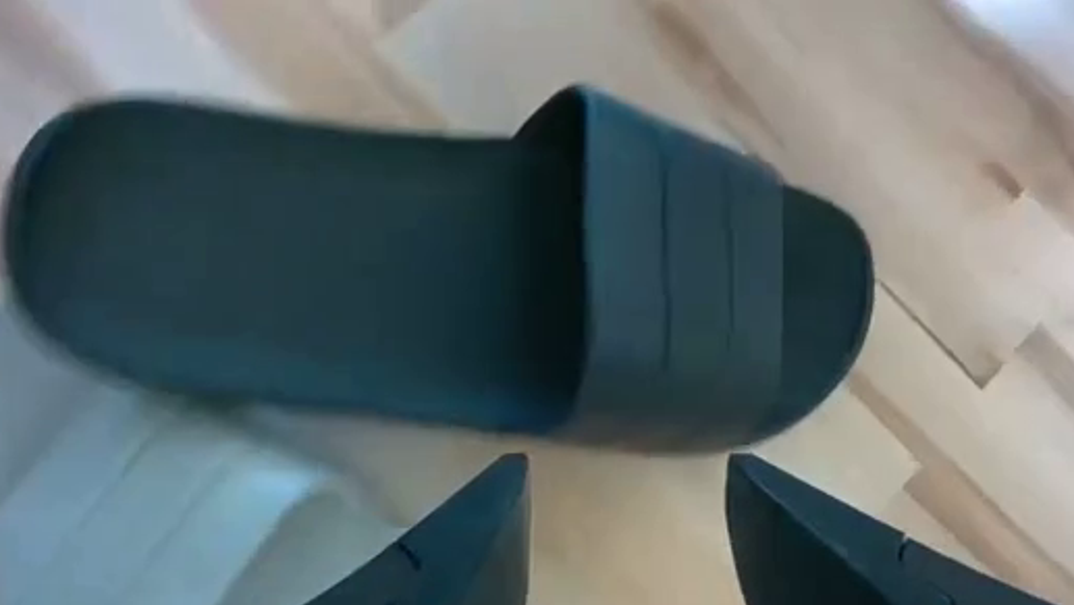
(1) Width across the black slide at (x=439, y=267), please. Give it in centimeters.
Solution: 9.2
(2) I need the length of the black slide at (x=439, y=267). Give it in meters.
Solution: 0.277
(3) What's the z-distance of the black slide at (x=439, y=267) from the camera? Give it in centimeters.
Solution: 21.1
